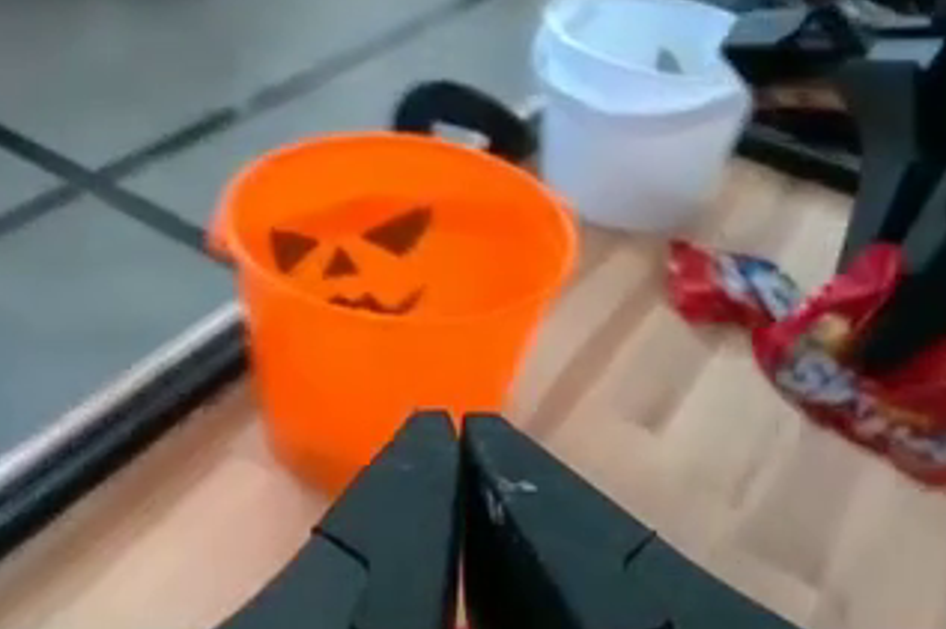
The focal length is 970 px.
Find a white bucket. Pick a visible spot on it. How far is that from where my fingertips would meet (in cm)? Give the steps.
Where the fingertips would meet: pixel (466, 463), depth ≈ 11.0 cm
White bucket: pixel (646, 120), depth ≈ 56.6 cm
Ahead = object depth - fingertip depth = 56.6 - 11.0 = 45.6 cm
Right of the fingertips ≈ 14.8 cm
Down from the fingertips ≈ -12.1 cm
Total distance = sqrt(ahead^2 + right^2 + down^2) = sqrt(45.6^2 + 14.8^2 + (-12.1)^2) = 49.4 cm
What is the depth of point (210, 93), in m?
2.711
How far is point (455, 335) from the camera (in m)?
0.356
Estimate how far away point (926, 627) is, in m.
0.400
